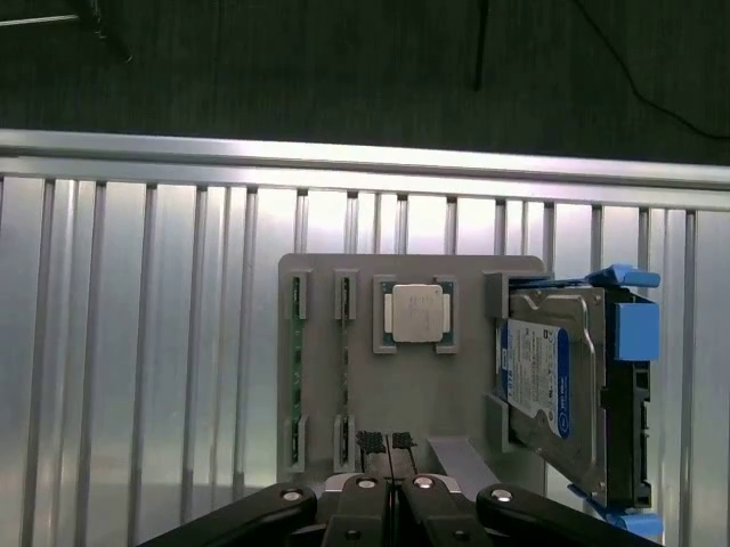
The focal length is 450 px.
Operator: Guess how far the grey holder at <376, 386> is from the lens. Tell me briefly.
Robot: About 0.346 m.
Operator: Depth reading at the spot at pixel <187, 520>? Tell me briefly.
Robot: The spot at pixel <187, 520> sits about 0.345 m away.
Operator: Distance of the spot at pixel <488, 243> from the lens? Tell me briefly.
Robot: 0.360 m from the camera.
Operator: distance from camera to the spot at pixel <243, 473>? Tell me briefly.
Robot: 0.347 m or so.
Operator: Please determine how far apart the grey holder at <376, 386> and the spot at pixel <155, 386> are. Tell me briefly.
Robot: Estimated: 0.172 m.
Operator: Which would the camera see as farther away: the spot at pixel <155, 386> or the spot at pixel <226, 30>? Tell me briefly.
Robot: The spot at pixel <226, 30> lies farther out.
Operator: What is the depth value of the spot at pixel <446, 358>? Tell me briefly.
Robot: 0.349 m from the camera.
